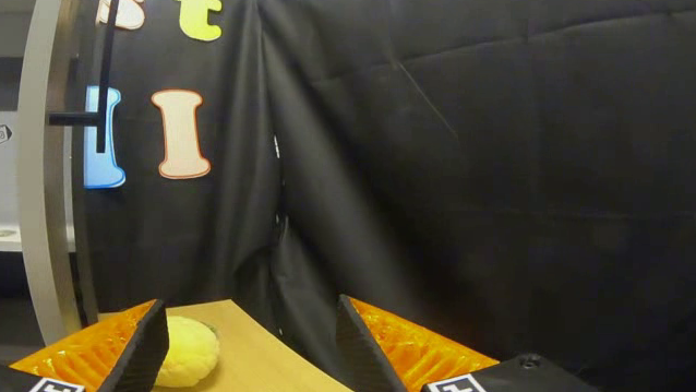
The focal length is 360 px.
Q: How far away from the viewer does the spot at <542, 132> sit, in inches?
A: 22.8 in or so.
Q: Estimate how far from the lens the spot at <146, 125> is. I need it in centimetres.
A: It's roughly 75.6 cm from the lens.
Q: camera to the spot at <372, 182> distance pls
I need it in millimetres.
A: 867 mm.
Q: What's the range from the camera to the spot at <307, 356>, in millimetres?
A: Somewhere near 946 mm.
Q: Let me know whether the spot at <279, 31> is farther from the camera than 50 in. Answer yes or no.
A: No
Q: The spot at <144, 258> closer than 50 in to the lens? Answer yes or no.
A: Yes
